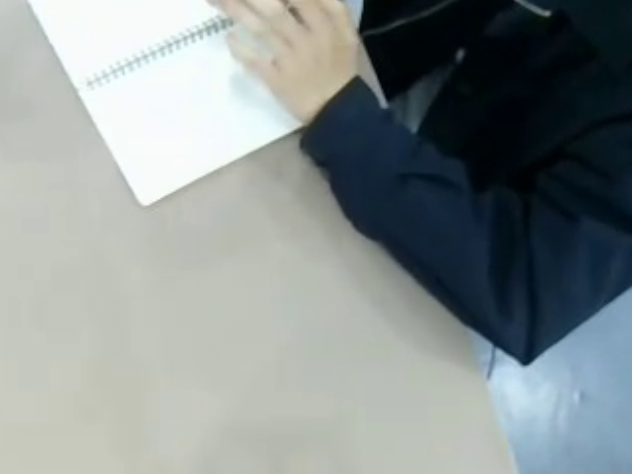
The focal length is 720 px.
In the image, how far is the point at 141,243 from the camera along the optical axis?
2.022ft

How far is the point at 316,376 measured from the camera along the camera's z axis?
594 mm

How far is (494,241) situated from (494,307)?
53 mm

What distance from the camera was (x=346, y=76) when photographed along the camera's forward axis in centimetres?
60.3

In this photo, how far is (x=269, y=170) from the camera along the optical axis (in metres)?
0.654

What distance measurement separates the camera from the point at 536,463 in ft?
4.909

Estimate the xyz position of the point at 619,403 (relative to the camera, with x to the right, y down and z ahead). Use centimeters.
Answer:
(72.0, 38.0, 157.0)

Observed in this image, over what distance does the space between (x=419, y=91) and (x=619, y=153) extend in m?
0.382

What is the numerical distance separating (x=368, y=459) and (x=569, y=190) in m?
0.276

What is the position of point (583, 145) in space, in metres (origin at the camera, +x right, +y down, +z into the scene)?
(0.217, -0.080, 0.561)

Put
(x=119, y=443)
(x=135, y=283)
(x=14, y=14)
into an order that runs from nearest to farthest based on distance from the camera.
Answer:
(x=119, y=443) < (x=135, y=283) < (x=14, y=14)

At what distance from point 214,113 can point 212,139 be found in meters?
0.027

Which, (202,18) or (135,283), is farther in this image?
(202,18)

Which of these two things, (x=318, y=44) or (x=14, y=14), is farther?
(x=14, y=14)

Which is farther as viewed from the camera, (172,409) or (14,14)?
(14,14)

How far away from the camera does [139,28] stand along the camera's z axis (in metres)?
0.688

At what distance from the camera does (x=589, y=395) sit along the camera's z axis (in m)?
1.567

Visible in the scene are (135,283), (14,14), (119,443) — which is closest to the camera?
(119,443)

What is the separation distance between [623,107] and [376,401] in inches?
12.52

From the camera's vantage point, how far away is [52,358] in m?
0.573

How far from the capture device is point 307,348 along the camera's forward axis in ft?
1.973

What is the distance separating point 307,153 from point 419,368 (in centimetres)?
20.9

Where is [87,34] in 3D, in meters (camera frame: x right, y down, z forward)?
(-0.226, -0.207, 0.681)
